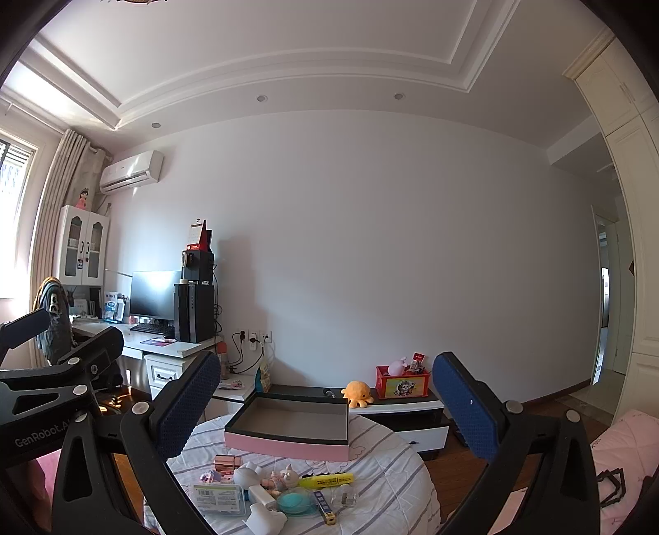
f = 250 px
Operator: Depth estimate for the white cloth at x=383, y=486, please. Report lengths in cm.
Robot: I'd say 34.8 cm.
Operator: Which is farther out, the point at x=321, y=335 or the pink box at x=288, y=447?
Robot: The point at x=321, y=335, I'd say.
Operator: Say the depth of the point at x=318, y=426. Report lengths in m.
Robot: I'd say 0.599 m.
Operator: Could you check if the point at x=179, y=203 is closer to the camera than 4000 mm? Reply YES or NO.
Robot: YES
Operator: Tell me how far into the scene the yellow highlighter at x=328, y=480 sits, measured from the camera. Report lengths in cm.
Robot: 35.9 cm.
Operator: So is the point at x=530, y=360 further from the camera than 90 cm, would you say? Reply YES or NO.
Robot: YES
